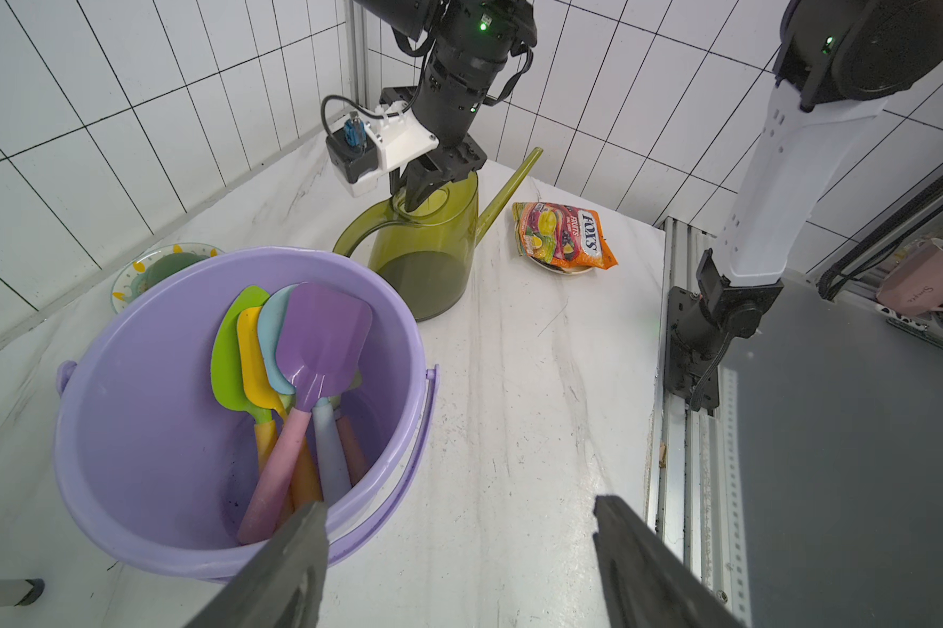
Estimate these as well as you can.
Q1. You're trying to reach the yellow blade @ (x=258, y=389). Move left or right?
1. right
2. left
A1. 2

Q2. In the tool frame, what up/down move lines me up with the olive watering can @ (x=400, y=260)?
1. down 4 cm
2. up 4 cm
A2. 1

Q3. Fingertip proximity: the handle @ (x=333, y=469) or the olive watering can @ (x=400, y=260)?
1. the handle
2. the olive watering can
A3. 1

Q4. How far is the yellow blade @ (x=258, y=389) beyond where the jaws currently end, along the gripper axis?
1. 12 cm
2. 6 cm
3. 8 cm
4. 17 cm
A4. 4

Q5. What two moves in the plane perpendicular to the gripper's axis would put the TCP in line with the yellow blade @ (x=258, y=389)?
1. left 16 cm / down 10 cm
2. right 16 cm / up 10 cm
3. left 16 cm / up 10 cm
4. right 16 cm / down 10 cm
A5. 1

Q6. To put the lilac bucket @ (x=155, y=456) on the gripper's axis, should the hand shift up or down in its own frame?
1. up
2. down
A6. 2

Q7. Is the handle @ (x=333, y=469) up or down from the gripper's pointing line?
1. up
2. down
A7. 2

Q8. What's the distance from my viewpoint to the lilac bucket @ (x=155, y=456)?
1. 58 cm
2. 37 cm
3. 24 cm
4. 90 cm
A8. 3

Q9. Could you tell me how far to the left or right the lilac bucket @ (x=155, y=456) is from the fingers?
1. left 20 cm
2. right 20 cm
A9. 1

